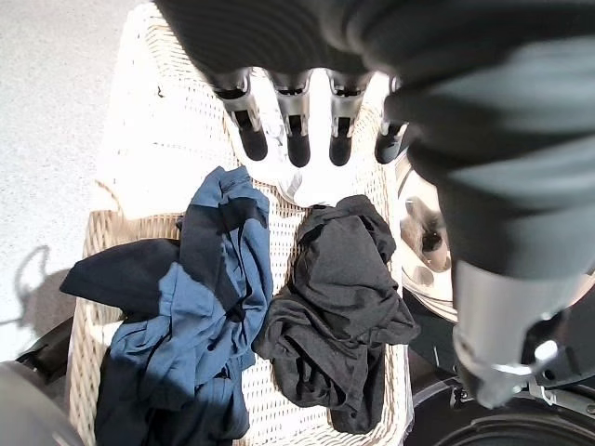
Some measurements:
How much farther away does the spot at pixel <282, 301> sit than the spot at pixel <560, 190>? Reply in plain English. From the camera, the spot at pixel <282, 301> is more distant than the spot at pixel <560, 190> by 27.6 cm.
In terms of depth, which comes first from the camera: the spot at pixel <313, 404> or the spot at pixel <140, 345>? Reply in plain English. Of the spot at pixel <313, 404> and the spot at pixel <140, 345>, the camera is closer to the spot at pixel <140, 345>.
I'd like to know which is nearer the camera: the spot at pixel <257, 227> or the spot at pixel <60, 426>. Reply in plain English. Looking at the spot at pixel <257, 227> and the spot at pixel <60, 426>, what sits nearer the lens is the spot at pixel <60, 426>.
Quick one: depth of the spot at pixel <522, 284>? Reply in plain English. The spot at pixel <522, 284> is at a depth of 6.9 cm.
how far away is the spot at pixel <313, 404> from the spot at pixel <560, 190>
Reply in plain English. The vector from the spot at pixel <560, 190> to the spot at pixel <313, 404> has a length of 33.3 cm.
